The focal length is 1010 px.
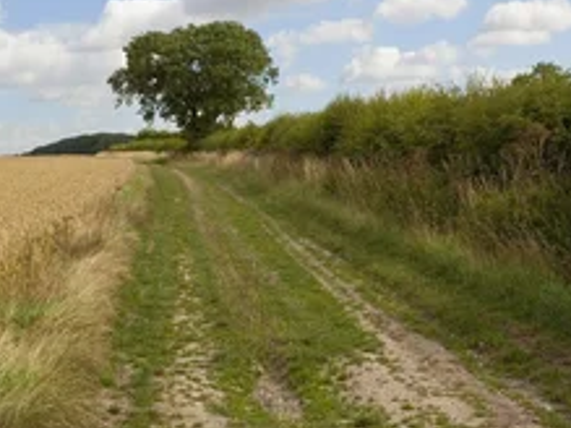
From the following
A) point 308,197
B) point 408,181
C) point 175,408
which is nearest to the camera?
point 175,408

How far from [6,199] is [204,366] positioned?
644 inches

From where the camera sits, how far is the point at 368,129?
31.5 m

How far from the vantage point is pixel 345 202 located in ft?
89.5

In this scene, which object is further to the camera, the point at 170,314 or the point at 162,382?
the point at 170,314

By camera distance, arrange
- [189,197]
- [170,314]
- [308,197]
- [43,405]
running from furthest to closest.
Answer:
[189,197], [308,197], [170,314], [43,405]

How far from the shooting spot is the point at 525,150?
18121 mm

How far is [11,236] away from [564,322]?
809 cm

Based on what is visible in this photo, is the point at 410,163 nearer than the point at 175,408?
No

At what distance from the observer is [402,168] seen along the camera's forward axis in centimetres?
2574

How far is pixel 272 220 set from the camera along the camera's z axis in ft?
91.6

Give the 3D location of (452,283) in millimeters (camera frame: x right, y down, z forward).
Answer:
(2415, 986, 15414)

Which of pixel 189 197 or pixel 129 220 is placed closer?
pixel 129 220

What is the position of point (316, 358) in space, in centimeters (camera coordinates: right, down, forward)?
(31, 155, 1129)

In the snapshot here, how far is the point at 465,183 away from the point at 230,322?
859 cm

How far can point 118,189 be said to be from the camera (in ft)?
118

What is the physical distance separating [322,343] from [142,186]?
31.8 m

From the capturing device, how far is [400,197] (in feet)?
76.6

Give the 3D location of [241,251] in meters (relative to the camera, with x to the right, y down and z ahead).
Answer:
(-0.92, 0.76, 20.75)

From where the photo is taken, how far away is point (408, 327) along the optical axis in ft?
42.6

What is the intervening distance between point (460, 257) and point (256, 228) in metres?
10.0

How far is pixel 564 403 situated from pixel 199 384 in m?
3.42

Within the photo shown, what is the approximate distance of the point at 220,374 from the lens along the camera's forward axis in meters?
10.8
